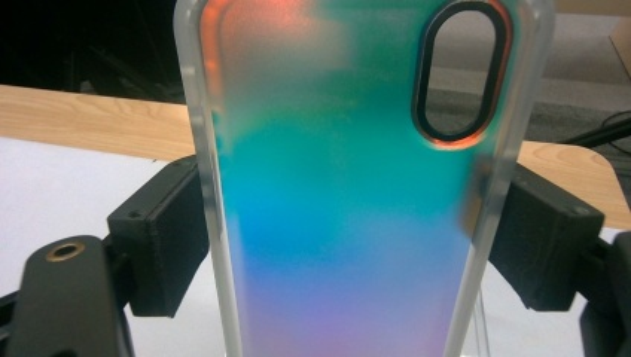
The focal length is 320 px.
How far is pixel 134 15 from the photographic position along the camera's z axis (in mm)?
1165

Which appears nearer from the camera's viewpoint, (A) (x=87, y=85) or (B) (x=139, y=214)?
(B) (x=139, y=214)

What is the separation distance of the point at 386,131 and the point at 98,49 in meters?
1.546

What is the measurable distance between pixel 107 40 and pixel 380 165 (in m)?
1.512

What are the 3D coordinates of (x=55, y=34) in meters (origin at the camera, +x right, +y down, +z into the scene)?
(-0.977, -0.541, 1.211)

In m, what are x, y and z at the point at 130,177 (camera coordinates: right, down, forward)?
(-0.169, 0.000, 0.294)

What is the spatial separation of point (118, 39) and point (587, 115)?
188.4 centimetres

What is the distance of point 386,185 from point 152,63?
1.475 m

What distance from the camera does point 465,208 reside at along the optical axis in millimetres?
82

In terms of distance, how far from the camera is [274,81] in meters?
0.071

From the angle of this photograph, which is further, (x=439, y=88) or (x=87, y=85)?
(x=439, y=88)

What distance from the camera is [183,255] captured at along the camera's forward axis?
0.080m

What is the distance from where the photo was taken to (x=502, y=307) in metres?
0.203

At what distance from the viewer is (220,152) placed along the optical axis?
0.078m

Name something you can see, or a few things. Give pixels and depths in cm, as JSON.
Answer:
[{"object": "wood strip", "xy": [90, 118], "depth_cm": 39.1}, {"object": "iridescent phone case", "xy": [343, 223], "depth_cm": 8.5}, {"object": "white table", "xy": [51, 185], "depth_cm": 29.6}]

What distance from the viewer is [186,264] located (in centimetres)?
8.3

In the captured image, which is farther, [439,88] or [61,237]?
[439,88]

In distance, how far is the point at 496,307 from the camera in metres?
0.203
